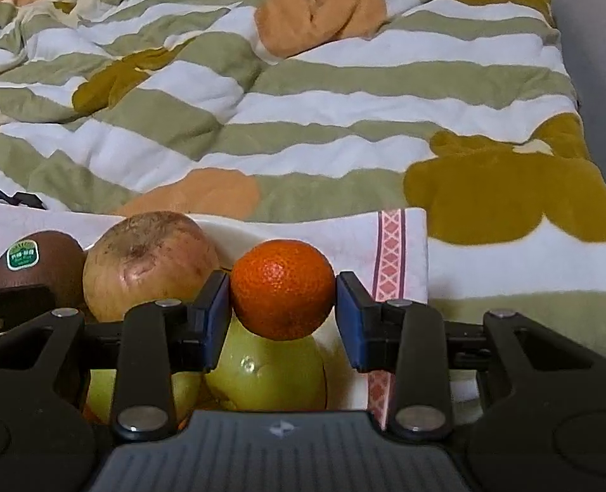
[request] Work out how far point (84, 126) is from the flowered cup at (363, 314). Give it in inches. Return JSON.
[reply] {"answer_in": null}
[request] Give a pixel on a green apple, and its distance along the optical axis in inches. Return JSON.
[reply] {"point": [274, 370], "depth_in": 8.0}
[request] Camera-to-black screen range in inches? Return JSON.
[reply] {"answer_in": null}
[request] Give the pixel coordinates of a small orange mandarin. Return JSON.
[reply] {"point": [283, 290]}
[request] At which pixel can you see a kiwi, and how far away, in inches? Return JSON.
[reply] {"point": [36, 265], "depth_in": 8.6}
